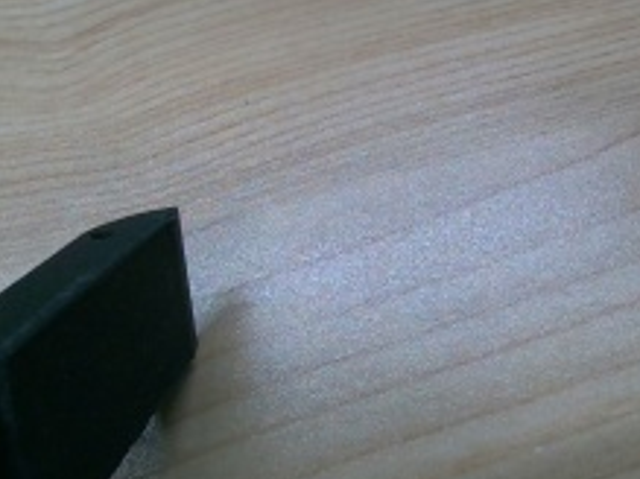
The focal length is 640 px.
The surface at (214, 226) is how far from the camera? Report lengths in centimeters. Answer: 14.5cm
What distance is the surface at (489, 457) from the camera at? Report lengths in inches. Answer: 4.6in
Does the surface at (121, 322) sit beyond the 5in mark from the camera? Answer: no
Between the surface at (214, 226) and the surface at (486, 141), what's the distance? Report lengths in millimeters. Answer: 64mm
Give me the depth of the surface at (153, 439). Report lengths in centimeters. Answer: 12.9cm
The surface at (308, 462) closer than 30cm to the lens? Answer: yes
